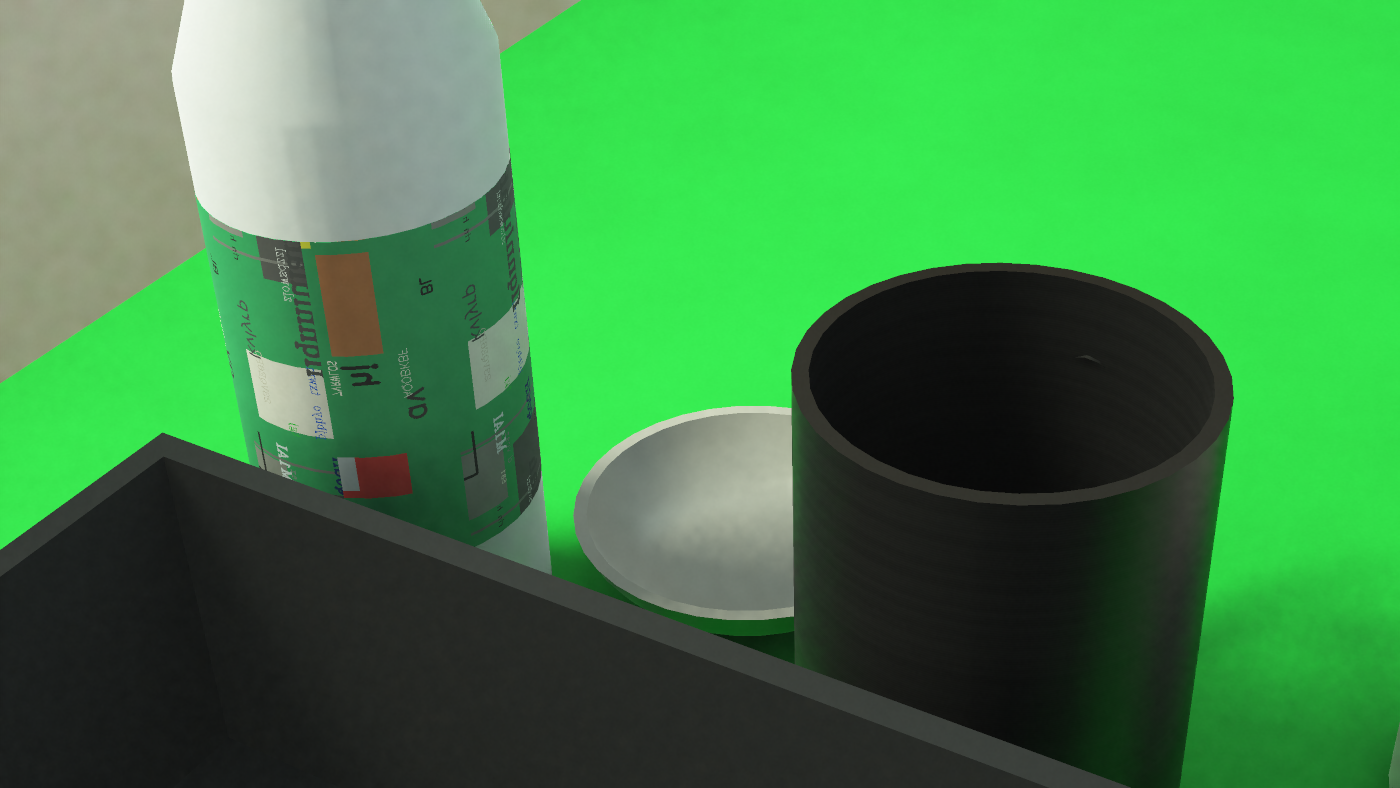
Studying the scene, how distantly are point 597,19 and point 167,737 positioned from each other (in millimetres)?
391

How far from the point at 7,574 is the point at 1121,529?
0.190m

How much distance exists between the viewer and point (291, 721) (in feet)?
1.290

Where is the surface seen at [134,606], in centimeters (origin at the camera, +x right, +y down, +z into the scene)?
(-10.7, 4.0, 37.3)

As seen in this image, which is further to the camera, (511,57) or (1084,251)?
(511,57)

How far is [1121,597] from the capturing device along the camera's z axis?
31.8 cm

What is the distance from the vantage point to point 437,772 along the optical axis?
1.230 ft

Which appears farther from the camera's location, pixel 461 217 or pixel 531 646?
pixel 461 217

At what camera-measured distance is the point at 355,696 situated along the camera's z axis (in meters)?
0.376

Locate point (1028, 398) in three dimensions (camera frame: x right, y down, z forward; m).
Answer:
(0.063, 0.001, 0.377)

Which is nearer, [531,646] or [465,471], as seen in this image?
[531,646]

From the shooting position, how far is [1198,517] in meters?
0.322

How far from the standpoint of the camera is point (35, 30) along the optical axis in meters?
0.780

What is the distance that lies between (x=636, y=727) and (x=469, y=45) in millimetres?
124

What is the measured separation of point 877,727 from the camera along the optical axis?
0.996 feet

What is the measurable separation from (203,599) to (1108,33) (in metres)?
0.423

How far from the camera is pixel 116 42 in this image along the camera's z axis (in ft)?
2.689
